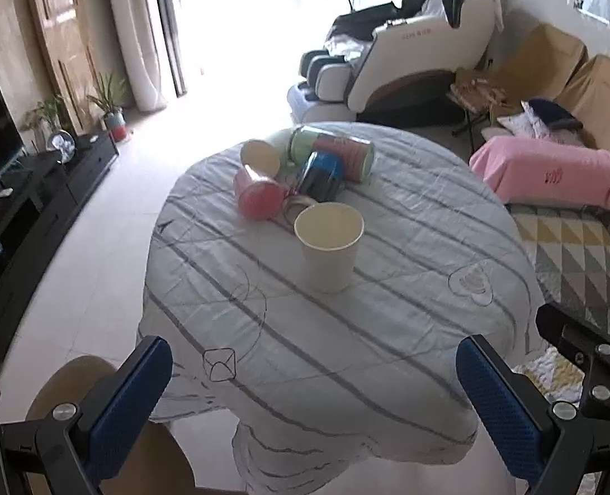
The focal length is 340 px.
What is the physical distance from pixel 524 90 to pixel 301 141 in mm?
1811

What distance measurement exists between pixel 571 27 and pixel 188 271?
2.189m

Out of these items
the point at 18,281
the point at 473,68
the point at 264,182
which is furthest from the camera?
the point at 473,68

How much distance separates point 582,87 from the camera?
112.4 cm

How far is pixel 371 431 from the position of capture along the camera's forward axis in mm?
338

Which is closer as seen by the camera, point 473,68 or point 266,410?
point 266,410

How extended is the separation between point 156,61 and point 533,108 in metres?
2.544

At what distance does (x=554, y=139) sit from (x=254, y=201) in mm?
1310

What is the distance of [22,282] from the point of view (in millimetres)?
1168

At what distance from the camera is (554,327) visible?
121 mm

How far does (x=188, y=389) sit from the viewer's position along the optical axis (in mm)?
459

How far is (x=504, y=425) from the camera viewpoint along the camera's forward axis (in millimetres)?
76

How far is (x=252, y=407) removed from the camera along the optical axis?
332 mm

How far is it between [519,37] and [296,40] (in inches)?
72.07

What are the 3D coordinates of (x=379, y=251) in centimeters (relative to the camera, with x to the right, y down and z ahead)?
(9.8, 0.5, 44.4)

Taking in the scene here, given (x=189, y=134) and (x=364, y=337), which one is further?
(x=189, y=134)

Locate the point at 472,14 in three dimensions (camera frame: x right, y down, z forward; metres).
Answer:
(0.980, -1.367, 1.507)

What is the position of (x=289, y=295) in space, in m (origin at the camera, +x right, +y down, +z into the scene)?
(-0.018, 0.057, 0.403)

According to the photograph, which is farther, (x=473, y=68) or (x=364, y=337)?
(x=473, y=68)

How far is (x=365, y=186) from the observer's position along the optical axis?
54.1 cm

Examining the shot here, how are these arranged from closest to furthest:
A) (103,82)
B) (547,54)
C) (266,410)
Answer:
(266,410) < (547,54) < (103,82)

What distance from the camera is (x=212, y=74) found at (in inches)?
114.06

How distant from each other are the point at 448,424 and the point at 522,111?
64.81 inches
